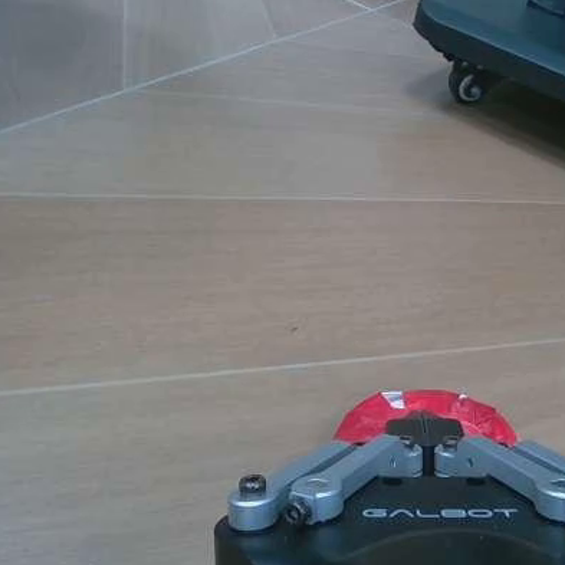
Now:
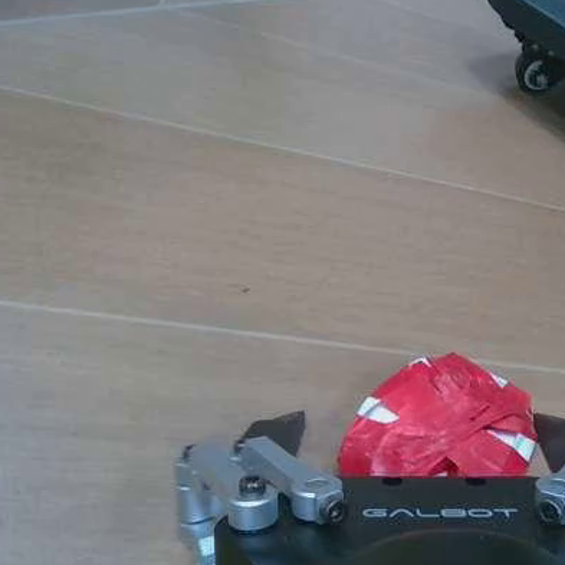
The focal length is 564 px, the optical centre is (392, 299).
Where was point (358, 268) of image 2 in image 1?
[374, 288]
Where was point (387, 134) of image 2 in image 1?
[358, 166]
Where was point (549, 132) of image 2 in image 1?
[493, 136]
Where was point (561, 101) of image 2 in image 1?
[495, 106]
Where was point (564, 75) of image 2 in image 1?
[494, 83]
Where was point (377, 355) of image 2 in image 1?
[414, 359]
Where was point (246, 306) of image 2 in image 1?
[293, 341]
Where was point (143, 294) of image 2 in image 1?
[203, 349]
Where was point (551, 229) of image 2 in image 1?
[520, 221]
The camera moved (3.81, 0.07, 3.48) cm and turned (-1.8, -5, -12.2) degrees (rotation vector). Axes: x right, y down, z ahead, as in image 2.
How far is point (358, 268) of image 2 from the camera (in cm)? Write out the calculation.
Same point in image 1: (374, 288)
Lens distortion: small
Corrected for the turn = (374, 288) rotated by (1.8, 5, 12.2) degrees = (428, 272)
Disparity in x = 428 − 358 = 70 px
Pixels from centre = 428 − 392 = 36 px
Depth = (focal length × move right − pixels from centre × move ahead) ÷ disparity = (564 × 3.81 − 36 × 3.48) ÷ 70 = (2148.84 − 125.28) ÷ 70 = 2023.56 ÷ 70 = 28.9 cm
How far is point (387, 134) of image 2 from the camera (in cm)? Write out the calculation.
Same point in image 1: (358, 166)
Lens distortion: small
Corrected for the turn = (358, 166) rotated by (1.8, 5, 12.2) degrees = (438, 148)
Disparity in x = 438 − 387 = 51 px
Pixels from centre = 438 − 392 = 46 px
Depth = (focal length × move right − pixels from centre × move ahead) ÷ disparity = (564 × 3.81 − 46 × 3.48) ÷ 51 = (2148.84 − 160.08) ÷ 51 = 1988.76 ÷ 51 = 39.0 cm
